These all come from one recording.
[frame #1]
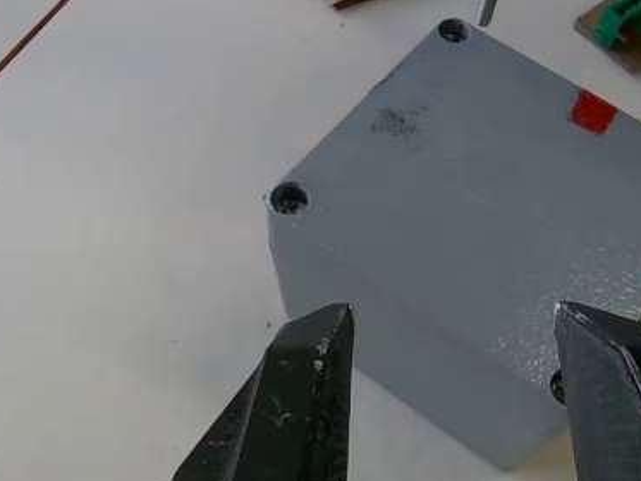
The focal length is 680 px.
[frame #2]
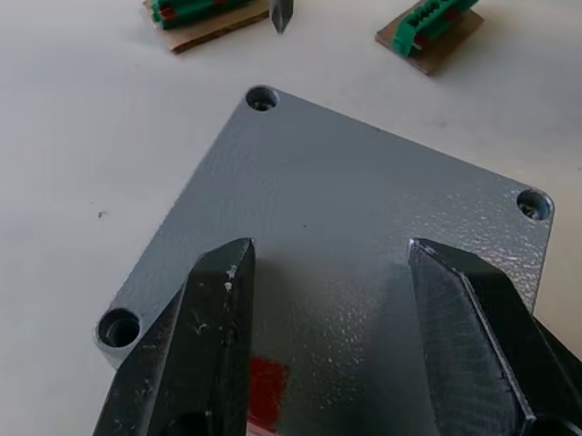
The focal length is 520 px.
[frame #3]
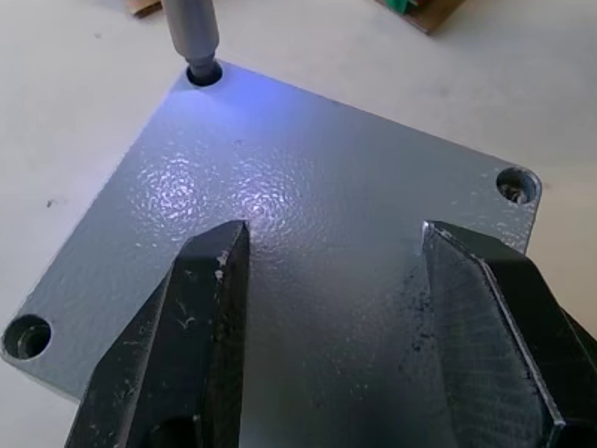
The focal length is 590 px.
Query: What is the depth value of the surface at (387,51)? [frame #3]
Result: about 7.8 in
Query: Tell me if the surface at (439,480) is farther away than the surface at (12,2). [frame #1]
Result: no
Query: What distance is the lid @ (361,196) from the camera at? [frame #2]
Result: about 4.5 in
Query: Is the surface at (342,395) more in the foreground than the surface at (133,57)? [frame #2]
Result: yes
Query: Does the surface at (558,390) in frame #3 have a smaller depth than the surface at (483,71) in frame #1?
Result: yes
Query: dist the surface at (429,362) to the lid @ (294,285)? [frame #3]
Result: about 1.0 in
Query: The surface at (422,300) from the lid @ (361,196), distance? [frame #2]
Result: about 1.1 in
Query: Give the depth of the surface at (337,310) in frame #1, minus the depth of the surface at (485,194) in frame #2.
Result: -0.9 in
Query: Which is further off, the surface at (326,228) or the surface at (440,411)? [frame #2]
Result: the surface at (326,228)
